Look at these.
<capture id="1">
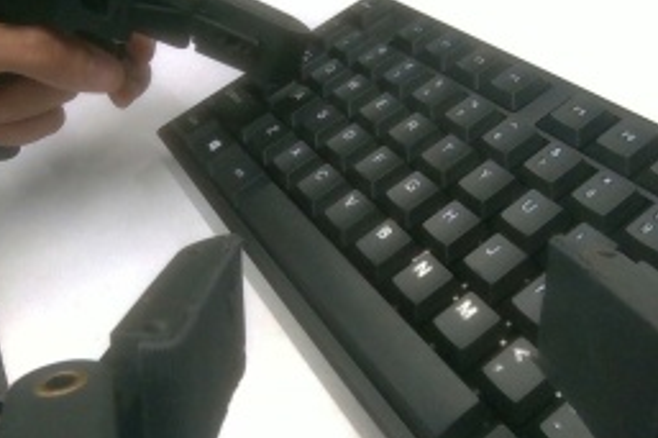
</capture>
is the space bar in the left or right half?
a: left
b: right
b: right
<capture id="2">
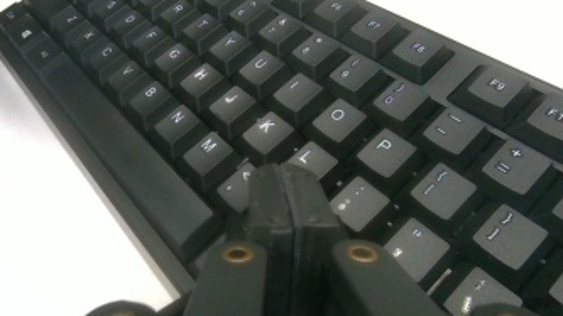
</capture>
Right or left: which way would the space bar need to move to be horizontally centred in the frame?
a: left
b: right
b: right
